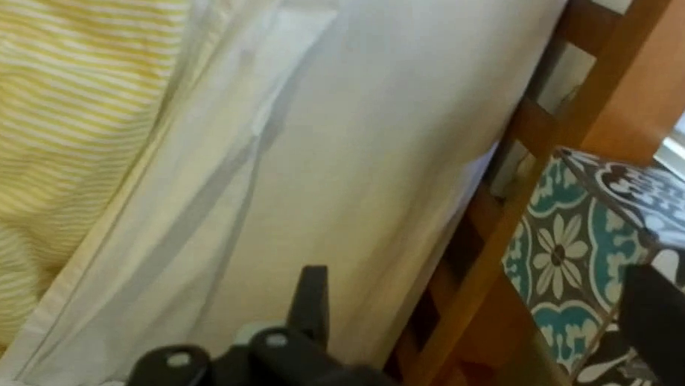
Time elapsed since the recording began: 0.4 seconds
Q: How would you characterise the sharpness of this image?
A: Somewhat soft and slightly blurry.
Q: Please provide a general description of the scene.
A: The photo looks down on a bed with pale sheets and a yellow and white striped cover. A slatted wooden frame runs along the right, beside a box decorated with a floral, tile-like pattern. Dark parts of a gripper are visible along the bottom and right edges.
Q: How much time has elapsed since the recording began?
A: 0.4 seconds have elapsed since the recording began.
Q: Which is closer: the spot at (635, 86), the pale sheet @ (372, 133)? Tell me briefly.
A: The spot at (635, 86), it seems.
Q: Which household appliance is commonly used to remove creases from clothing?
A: An iron.
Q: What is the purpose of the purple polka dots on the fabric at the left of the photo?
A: The fabric has yellow and white stripes.
